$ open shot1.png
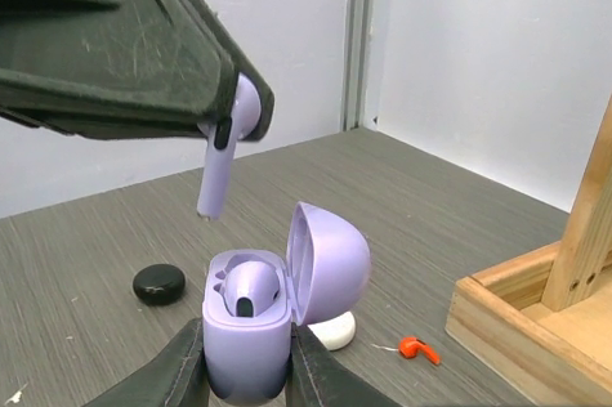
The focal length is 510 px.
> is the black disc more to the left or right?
left
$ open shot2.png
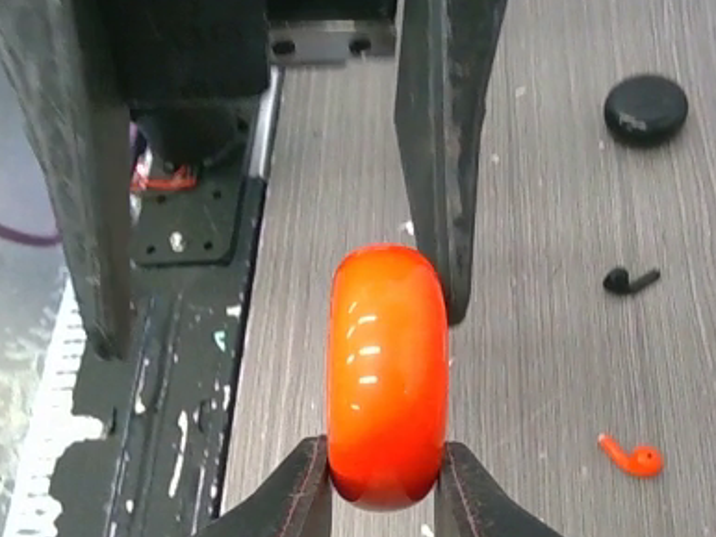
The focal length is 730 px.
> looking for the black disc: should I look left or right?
right
